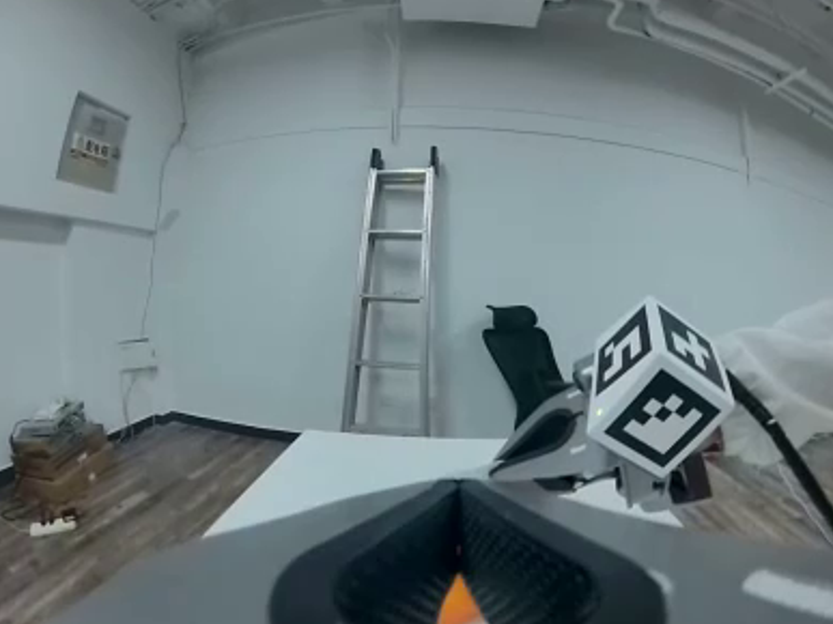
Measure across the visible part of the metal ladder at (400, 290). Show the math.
Physical span: about 38.9 cm
Edges: (358, 290), (433, 291)
Apparent span = sqrt((433 - 358)^2 + (291 - 290)^2) = 75 px
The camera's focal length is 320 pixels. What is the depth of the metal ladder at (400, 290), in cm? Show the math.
Distance from the camera = focal length * physical span / apparent span = 320 * 38.9 / 75 = 166.0 cm
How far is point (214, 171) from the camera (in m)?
1.694
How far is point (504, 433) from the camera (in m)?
1.881
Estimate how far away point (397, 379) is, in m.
1.849
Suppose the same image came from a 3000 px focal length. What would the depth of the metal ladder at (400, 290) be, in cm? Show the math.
Distance from the camera = focal length * physical span / apparent span = 3000 * 38.9 / 75 = 1556.0 cm
